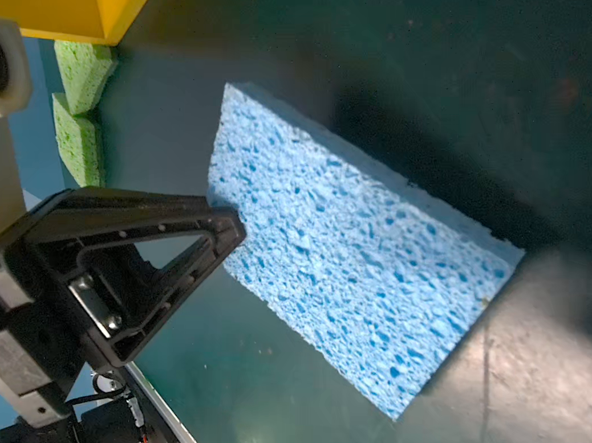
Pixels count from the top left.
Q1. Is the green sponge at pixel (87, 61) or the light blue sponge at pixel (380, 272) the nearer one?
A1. The light blue sponge.

